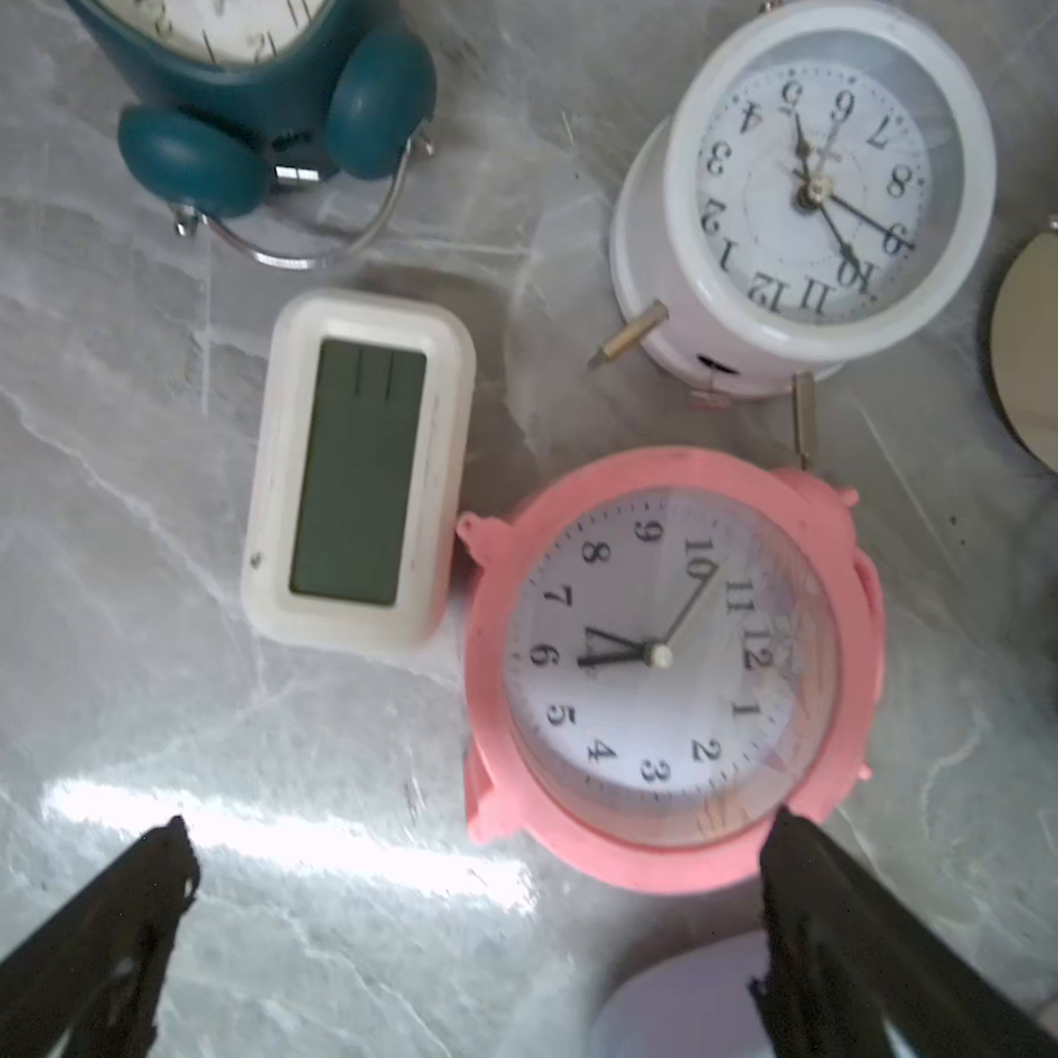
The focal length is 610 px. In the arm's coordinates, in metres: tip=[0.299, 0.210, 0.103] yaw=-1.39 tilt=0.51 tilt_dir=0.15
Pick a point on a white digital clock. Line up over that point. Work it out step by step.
White digital clock: pixel (359, 471)
Spot straight below the gripper: (459, 705)
Gap right in the image ≈ -0.027 m
Gap up in the image ≈ 0.064 m
Image right, in the arm's axes = (cos(yaw), sin(yaw)) = (cos(-1.39), sin(-1.39)) = (0.180, -0.984)
Image up, in the arm's axes = (-sin(yaw), cos(yaw)) = (0.984, 0.180)
Move = gap right × image right + gap up × image up = -0.027 × (0.180, -0.984) + 0.064 × (0.984, 0.180) = (0.058, 0.038) m
Target = tip + move = (0.299, 0.210) + (0.058, 0.038) = (0.357, 0.248) m
Length of the move = √(0.058² + 0.038²) = 0.069 m
Lined up to begin with (within 0.02 m)? 0.069 ≥ 0.02, so no
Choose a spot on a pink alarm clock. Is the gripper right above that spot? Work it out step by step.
Pink alarm clock: pixel (666, 670)
Spot straight below the gripper: (459, 705)
Gap right in the image ≈ 0.057 m
Gap up in the image ≈ 0.015 m
Image right, in the arm's axes = (cos(yaw), sin(yaw)) = (cos(-1.39), sin(-1.39)) = (0.180, -0.984)
Image up, in the arm's axes = (-sin(yaw), cos(yaw)) = (0.984, 0.180)
Move = gap right × image right + gap up × image up = 0.057 × (0.180, -0.984) + 0.015 × (0.984, 0.180) = (0.025, -0.053) m
Target = tip + move = (0.299, 0.210) + (0.025, -0.053) = (0.324, 0.157) m
Length of the move = √(0.025² + (-0.053)²) = 0.059 m
Lined up (within 0.02 m)? 0.059 ≥ 0.02, so no
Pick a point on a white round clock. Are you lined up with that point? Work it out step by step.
White round clock: pixel (808, 190)
Spot straight below the gripper: (459, 705)
Gap right in the image ≈ 0.087 m
Gap up in the image ≈ 0.130 m
Image right, in the arm's axes = (cos(yaw), sin(yaw)) = (cos(-1.39), sin(-1.39)) = (0.180, -0.984)
Image up, in the arm's axes = (-sin(yaw), cos(yaw)) = (0.984, 0.180)
Move = gap right × image right + gap up × image up = 0.087 × (0.180, -0.984) + 0.130 × (0.984, 0.180) = (0.144, -0.062) m
Target = tip + move = (0.299, 0.210) + (0.144, -0.062) = (0.443, 0.148) m
Length of the move = √(0.144² + (-0.062)²) = 0.157 m
Lined up (within 0.02 m)? 0.157 ≥ 0.02, so no
